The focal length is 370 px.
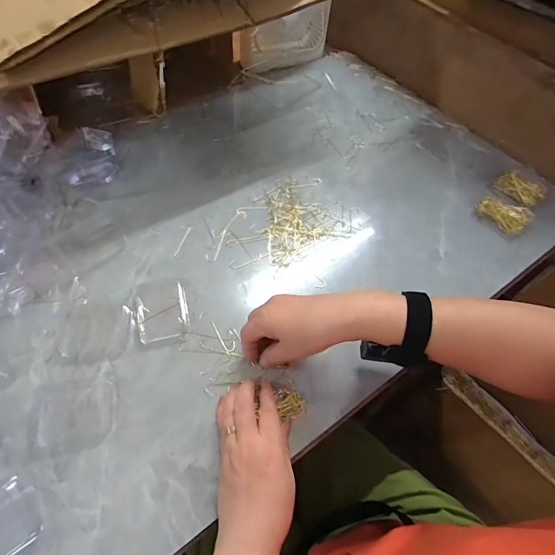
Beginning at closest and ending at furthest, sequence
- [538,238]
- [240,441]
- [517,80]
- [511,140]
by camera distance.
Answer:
[240,441] < [538,238] < [517,80] < [511,140]

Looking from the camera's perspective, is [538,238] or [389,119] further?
[389,119]

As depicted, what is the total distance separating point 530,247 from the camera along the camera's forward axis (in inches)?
22.63

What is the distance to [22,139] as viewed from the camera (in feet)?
1.76

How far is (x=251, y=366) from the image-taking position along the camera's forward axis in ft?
1.41

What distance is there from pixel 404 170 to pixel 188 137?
1.263 ft

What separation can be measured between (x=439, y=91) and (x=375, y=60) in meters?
0.18

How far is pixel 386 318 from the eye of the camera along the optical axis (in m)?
0.33

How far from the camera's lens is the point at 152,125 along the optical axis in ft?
2.18

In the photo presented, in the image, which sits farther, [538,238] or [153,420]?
[538,238]

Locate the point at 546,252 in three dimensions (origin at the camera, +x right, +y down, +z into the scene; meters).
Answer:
(0.416, -0.038, 0.588)

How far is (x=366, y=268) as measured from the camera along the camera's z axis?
527 millimetres

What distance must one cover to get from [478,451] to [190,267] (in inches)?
19.04

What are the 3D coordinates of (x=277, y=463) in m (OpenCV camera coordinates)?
(0.000, 0.167, 0.332)

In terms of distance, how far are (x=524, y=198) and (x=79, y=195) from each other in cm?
70.4

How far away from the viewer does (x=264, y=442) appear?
1.120 ft

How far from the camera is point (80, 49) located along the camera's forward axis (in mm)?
444

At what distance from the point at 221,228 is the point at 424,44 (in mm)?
579

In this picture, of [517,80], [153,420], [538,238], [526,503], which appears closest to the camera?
[153,420]

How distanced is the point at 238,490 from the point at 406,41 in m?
0.87

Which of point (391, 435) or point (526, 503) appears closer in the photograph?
point (526, 503)

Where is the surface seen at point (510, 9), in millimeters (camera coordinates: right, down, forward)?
(396, -456, 650)

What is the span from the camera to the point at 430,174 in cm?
65.4
